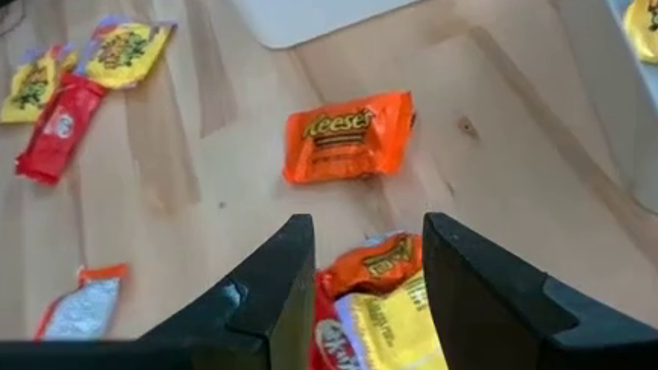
Seen from the camera, point (501, 334) lies at a depth of 0.07 m.
In this image, the depth of point (510, 340) is roughly 0.07 m.
Measured from the camera, the closer of point (645, 144) and point (117, 103) is point (645, 144).
Point (325, 97) has a depth from the camera of 0.34 m.
